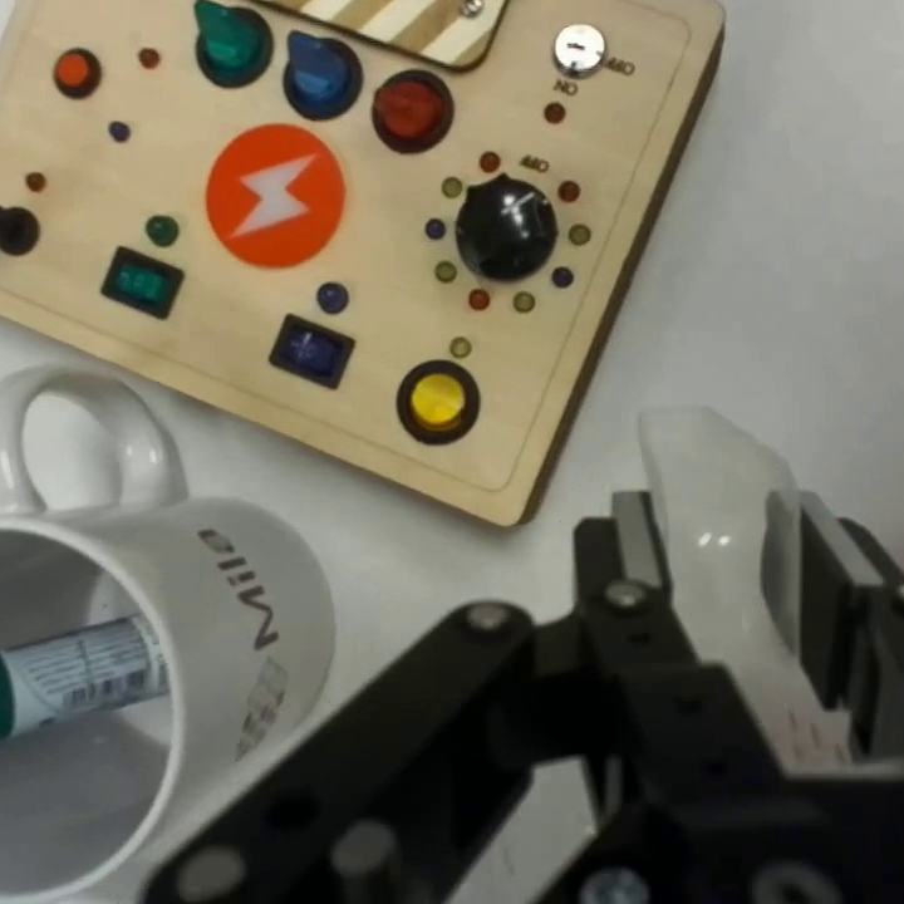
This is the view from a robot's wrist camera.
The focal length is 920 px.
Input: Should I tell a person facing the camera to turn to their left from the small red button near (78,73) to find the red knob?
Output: yes
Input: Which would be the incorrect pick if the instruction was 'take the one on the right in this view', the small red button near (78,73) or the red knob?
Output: the small red button
